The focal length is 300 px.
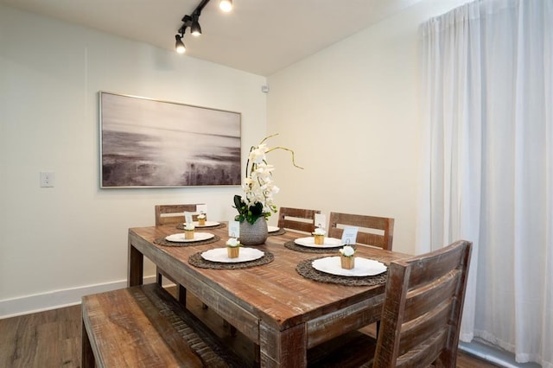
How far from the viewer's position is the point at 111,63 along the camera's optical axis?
2770 mm

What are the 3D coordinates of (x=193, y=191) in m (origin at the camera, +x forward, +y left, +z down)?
(3.26, 0.92, 0.08)

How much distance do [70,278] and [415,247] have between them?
9.56 ft

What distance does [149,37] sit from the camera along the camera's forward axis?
9.23 ft

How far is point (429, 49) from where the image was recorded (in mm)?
2145

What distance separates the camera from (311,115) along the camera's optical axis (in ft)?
10.5

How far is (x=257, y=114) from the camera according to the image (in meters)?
3.82

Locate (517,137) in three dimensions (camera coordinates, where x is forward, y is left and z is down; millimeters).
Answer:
(1713, -1397, -268)

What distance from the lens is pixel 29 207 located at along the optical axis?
2436 millimetres

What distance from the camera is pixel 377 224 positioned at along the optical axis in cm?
171

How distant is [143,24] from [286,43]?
1311 mm

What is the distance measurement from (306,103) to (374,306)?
8.72 feet

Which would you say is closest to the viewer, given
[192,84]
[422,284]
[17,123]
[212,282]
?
[422,284]

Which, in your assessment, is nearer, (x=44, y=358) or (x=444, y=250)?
(x=444, y=250)

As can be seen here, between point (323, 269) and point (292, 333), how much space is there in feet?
1.31

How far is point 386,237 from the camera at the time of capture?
1.65m

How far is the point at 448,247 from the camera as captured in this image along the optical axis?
2.76 feet

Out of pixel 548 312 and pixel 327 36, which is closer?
pixel 548 312

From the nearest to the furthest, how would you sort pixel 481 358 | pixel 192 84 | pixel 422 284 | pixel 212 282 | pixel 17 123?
1. pixel 422 284
2. pixel 212 282
3. pixel 481 358
4. pixel 17 123
5. pixel 192 84

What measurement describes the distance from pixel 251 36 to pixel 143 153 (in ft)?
5.06

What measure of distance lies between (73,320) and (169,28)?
2.56 meters

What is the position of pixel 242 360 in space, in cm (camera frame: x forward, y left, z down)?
(113, 13, 68)
